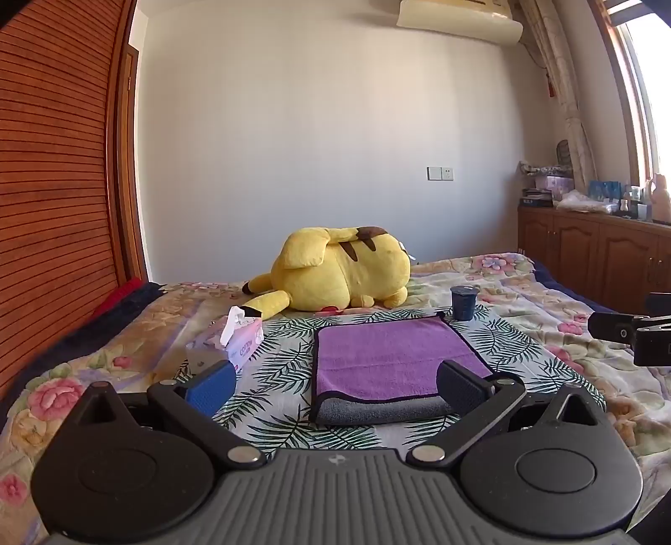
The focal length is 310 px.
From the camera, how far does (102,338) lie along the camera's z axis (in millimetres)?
560

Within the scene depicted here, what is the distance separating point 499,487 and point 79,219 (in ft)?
3.139

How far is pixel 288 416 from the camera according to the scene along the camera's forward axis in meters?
0.385

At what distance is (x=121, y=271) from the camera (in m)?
0.821

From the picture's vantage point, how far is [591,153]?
1279 mm

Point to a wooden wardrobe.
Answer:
(55, 189)

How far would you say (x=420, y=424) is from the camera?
1.168 ft

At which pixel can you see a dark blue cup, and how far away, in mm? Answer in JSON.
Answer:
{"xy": [464, 303], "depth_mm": 645}

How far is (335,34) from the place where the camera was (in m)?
1.439

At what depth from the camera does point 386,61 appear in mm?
1512

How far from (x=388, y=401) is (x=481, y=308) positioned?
0.448 metres

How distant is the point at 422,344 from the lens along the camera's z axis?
1.816 feet

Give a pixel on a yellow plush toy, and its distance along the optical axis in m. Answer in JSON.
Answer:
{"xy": [340, 268], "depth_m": 0.821}

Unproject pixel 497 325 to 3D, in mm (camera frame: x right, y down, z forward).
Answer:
(346, 76, 619)

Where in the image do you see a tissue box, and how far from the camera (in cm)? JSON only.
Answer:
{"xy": [233, 342], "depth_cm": 49.2}

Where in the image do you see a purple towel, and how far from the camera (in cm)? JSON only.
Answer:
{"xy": [390, 361], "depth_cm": 50.7}

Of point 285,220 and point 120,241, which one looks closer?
point 120,241

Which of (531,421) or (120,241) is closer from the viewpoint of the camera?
(531,421)

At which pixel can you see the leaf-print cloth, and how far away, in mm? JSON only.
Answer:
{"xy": [277, 356], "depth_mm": 550}

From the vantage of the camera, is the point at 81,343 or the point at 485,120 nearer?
the point at 81,343

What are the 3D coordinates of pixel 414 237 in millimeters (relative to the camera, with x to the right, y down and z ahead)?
(462, -322, 1840)

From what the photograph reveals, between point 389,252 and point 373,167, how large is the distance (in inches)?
42.57

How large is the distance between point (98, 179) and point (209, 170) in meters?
1.044
